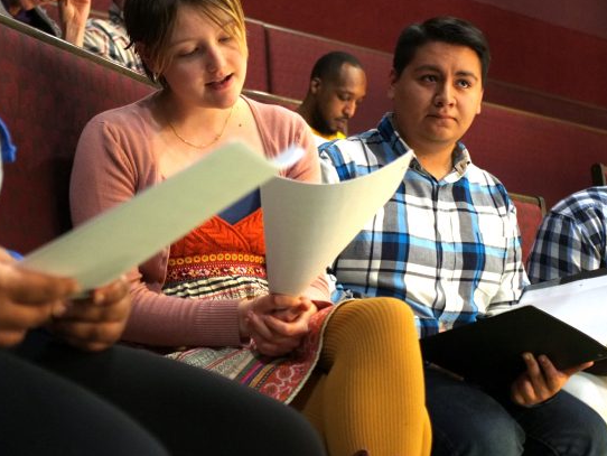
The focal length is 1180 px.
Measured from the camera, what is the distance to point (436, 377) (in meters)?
1.42

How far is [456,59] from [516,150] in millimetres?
1799

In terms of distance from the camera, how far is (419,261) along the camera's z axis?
1555mm

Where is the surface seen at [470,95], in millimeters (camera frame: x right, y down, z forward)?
(235, -187, 1674)

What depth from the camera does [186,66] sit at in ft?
4.10

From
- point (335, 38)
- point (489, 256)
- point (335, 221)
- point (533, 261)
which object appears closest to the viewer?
point (335, 221)

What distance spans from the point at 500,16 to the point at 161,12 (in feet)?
11.4

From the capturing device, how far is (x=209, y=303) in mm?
1124

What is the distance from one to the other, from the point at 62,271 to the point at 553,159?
3049 millimetres

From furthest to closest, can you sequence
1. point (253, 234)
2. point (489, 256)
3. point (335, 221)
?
point (489, 256), point (253, 234), point (335, 221)

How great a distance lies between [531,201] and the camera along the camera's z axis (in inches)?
90.8

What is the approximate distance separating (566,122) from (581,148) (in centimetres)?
10

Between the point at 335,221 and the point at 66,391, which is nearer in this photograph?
the point at 66,391

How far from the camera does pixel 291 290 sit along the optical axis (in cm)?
101

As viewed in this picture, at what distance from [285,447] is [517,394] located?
0.76 metres

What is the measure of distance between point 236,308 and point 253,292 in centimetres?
9

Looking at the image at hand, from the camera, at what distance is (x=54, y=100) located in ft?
3.98

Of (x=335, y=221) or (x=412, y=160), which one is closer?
(x=335, y=221)

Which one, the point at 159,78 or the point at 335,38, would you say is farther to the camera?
the point at 335,38

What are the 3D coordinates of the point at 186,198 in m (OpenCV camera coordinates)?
(-0.06, -0.01, 0.56)

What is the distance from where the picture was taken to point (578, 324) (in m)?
1.37

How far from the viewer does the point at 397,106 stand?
169 centimetres

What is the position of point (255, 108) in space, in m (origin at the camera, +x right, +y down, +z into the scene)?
(-0.05, -0.14, 1.36)
